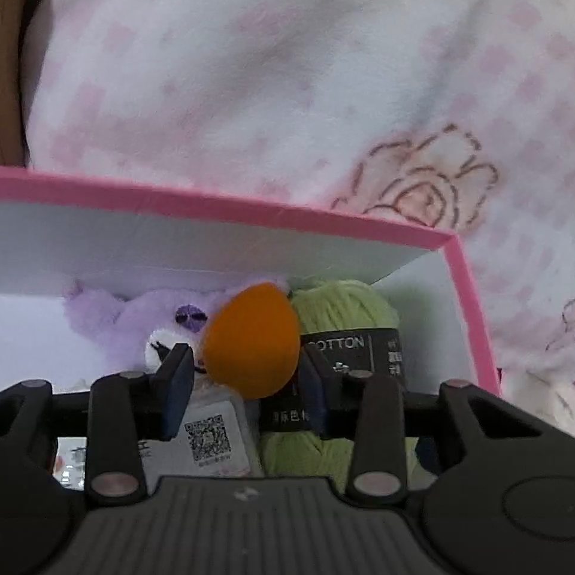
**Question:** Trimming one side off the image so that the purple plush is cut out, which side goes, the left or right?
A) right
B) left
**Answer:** B) left

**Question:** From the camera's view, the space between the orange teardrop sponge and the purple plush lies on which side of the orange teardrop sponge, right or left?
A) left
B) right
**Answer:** A) left

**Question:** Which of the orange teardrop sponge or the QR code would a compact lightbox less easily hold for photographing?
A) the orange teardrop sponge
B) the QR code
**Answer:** A) the orange teardrop sponge

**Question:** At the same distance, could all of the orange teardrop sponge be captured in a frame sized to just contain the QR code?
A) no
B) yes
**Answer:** A) no

